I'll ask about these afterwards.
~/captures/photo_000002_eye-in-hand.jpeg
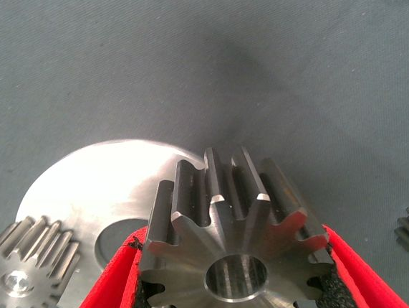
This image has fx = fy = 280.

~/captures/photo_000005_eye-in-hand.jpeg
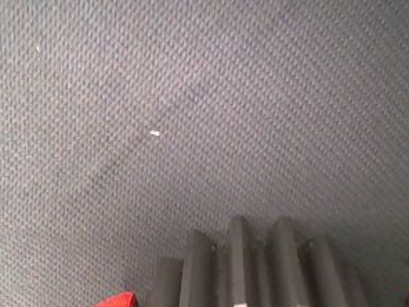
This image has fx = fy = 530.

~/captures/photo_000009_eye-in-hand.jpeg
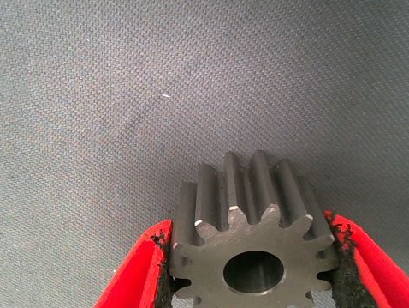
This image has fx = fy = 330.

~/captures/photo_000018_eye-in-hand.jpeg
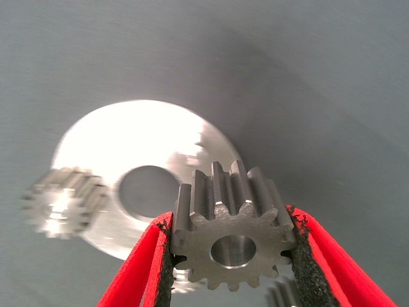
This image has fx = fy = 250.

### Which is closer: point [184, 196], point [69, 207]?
point [184, 196]

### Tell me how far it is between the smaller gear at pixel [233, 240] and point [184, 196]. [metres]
0.023

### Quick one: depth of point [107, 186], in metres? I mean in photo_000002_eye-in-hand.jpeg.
0.142

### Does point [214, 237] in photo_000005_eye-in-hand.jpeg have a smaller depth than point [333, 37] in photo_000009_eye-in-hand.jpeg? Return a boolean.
False

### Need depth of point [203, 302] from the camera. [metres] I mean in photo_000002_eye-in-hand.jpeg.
0.073

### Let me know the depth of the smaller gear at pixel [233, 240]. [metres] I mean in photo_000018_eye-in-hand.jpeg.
0.086

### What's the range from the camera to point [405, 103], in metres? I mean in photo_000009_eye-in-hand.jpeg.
0.087

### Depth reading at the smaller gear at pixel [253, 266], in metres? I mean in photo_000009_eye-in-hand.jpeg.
0.087

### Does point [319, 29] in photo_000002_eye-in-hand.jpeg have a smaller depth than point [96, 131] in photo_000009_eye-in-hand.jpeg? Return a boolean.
False

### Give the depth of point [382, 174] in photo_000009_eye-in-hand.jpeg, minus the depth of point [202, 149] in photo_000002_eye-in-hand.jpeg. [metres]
-0.046

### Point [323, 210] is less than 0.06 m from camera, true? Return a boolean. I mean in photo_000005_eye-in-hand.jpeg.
False

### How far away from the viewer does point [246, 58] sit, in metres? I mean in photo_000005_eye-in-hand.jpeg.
0.087

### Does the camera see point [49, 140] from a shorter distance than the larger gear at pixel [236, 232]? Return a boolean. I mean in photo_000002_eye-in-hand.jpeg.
False

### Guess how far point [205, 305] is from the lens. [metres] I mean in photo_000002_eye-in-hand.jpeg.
0.074

